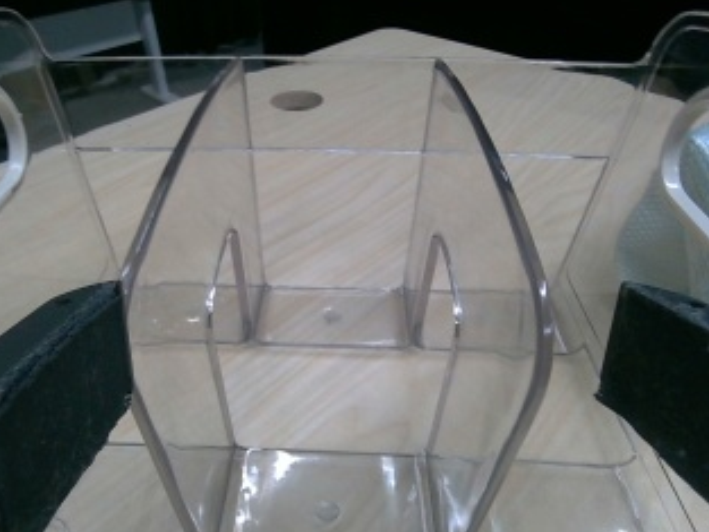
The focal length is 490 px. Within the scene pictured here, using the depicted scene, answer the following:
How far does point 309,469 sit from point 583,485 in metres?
0.108

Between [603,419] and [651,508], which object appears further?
[603,419]

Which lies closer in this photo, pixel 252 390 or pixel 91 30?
pixel 252 390

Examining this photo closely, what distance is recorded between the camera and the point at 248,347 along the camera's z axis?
243 mm

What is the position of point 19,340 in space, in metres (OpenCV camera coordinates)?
(-0.046, 0.010, 0.064)

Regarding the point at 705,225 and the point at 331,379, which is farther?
the point at 331,379

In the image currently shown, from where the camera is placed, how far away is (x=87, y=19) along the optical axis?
1674 millimetres

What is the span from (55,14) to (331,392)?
6.364 ft

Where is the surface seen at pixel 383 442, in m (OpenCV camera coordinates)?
(0.012, 0.074, 0.208)

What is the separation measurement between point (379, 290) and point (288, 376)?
0.240ft

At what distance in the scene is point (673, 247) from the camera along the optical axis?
0.221 m

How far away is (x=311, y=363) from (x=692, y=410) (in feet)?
0.572

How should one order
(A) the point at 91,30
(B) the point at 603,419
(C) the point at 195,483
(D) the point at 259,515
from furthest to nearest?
(A) the point at 91,30, (B) the point at 603,419, (D) the point at 259,515, (C) the point at 195,483

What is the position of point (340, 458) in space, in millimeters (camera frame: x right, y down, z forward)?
(-6, 79, 201)

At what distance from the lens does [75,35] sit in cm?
166.4

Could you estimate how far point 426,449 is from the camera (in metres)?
0.205

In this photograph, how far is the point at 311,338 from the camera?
0.815ft

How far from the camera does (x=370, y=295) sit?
27.1cm

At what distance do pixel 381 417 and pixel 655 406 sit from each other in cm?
14.2

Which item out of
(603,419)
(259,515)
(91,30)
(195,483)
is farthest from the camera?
(91,30)

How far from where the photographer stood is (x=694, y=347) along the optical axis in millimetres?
80

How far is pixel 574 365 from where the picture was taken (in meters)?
0.241

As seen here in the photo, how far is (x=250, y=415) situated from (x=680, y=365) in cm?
17.2
